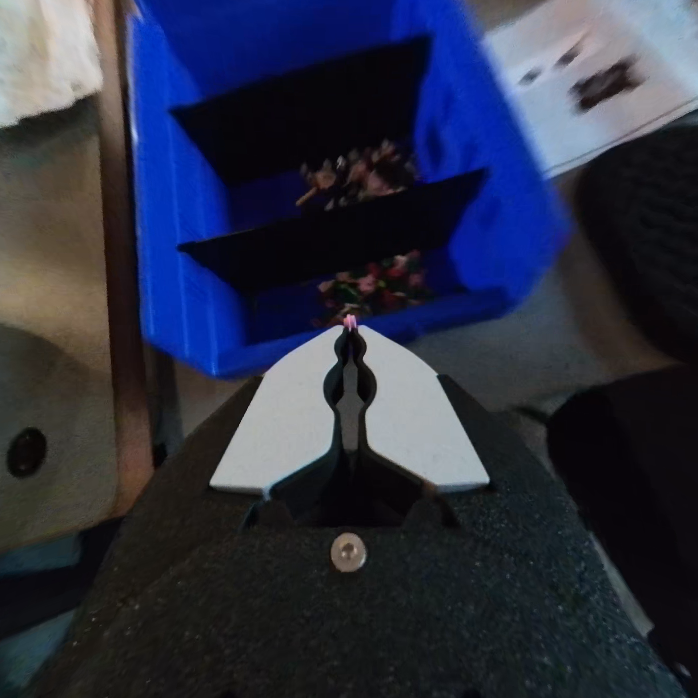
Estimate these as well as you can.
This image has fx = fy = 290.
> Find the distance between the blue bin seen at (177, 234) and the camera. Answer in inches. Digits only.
7.4
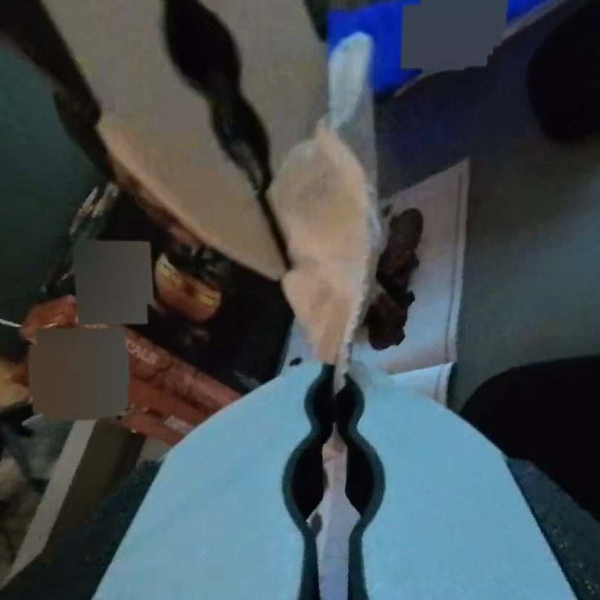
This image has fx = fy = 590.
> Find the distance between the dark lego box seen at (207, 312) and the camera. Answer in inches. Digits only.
19.4
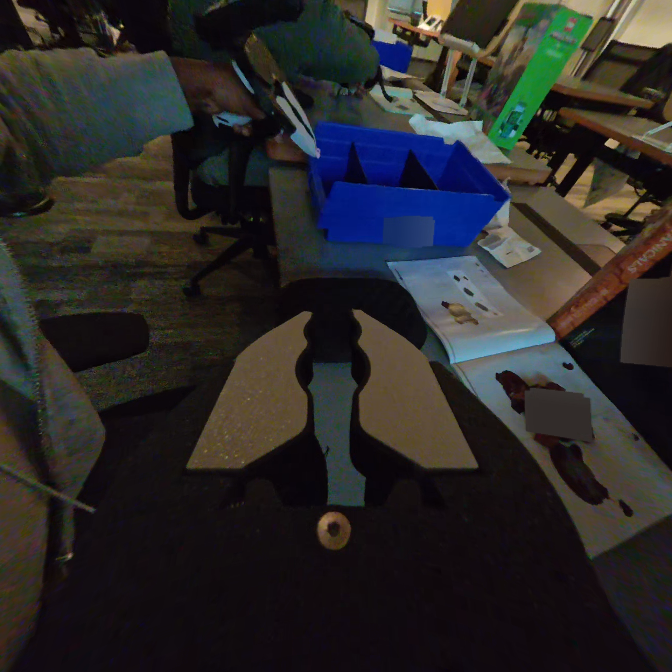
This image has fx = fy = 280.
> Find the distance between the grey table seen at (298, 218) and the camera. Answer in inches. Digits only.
19.3
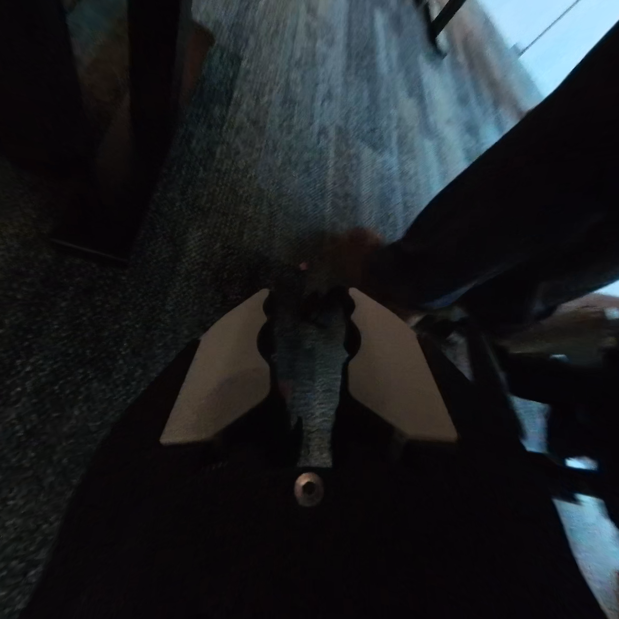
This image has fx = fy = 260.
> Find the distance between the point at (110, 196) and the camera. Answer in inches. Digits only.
13.9
